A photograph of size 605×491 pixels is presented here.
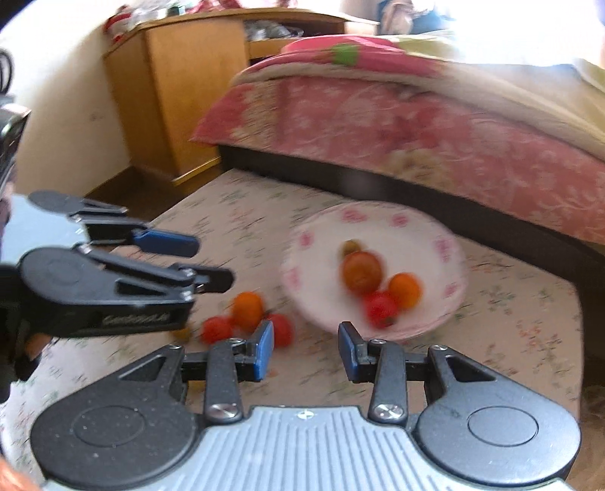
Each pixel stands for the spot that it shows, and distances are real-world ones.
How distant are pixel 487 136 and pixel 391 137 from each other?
12.0cm

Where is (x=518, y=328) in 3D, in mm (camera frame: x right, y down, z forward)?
(215, 66, 218)

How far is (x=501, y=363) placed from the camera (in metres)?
0.20

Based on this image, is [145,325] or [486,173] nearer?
[145,325]

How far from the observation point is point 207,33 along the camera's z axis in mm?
611

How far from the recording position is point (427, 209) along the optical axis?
0.33 meters

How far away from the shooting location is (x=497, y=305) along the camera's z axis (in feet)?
0.80

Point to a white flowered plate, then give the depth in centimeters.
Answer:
(446, 242), 27.5 centimeters

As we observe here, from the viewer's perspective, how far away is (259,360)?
10.0cm

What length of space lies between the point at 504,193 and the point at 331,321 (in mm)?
242

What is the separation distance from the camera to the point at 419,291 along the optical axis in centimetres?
23.2

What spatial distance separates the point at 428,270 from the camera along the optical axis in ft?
0.90

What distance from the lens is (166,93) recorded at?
634 mm

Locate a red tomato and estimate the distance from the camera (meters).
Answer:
[381,310], 0.223 meters

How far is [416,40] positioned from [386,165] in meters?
0.19

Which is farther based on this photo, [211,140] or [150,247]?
[211,140]

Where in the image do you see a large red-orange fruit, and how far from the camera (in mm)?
[361,273], 245 mm

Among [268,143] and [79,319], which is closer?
[79,319]

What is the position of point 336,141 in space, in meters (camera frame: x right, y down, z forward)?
(0.043, -0.165, 0.358)

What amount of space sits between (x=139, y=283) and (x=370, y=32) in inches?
70.60

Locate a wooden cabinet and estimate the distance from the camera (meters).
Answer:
[178,87], 0.651 meters
